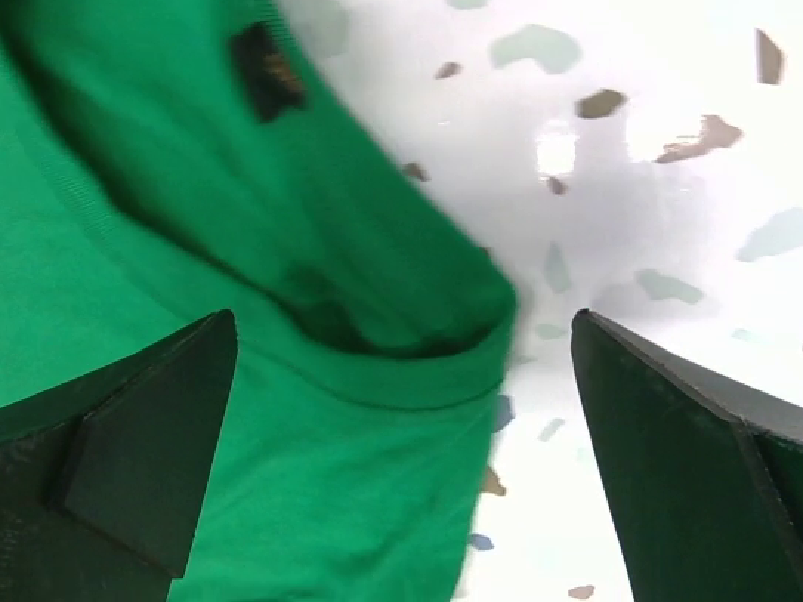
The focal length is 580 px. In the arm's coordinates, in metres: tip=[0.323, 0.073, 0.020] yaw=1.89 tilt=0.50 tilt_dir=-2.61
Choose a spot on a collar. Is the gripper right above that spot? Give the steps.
Collar: at (411, 366)
Where the gripper would land: (407, 307)
Offset right in the image: about 0.001 m
Offset up in the image: about -0.017 m
Image right, in the arm's axes = (cos(yaw), sin(yaw)) = (cos(1.89), sin(1.89)) = (-0.314, 0.949)
Image up, in the arm's axes = (-sin(yaw), cos(yaw)) = (-0.949, -0.314)
Move = offset right * image right + offset up * image up = 0.001 * (-0.314, 0.949) + (-0.017) * (-0.949, -0.314) = (0.016, 0.006) m
New position = tip + move = (0.323, 0.073) + (0.016, 0.006) = (0.339, 0.079) m
Distance to move = sqrt(0.016^2 + 0.006^2) = 0.017 m
Lined up (within 0.02 m)? 0.017 < 0.02, so yes
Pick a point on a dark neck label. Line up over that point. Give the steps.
Dark neck label: at (266, 70)
Where the gripper would land: (407, 307)
Offset right in the image: about -0.032 m
Offset up in the image: about 0.062 m
Image right, in the arm's axes = (cos(yaw), sin(yaw)) = (cos(1.89), sin(1.89)) = (-0.314, 0.949)
Image up, in the arm's axes = (-sin(yaw), cos(yaw)) = (-0.949, -0.314)
Move = offset right * image right + offset up * image up = -0.032 * (-0.314, 0.949) + 0.062 * (-0.949, -0.314) = (-0.049, -0.050) m
New position = tip + move = (0.323, 0.073) + (-0.049, -0.050) = (0.274, 0.023) m
Distance to move = sqrt((-0.049)^2 + (-0.050)^2) = 0.070 m
Lined up already (within 0.02 m)? 0.070 >= 0.02, so no
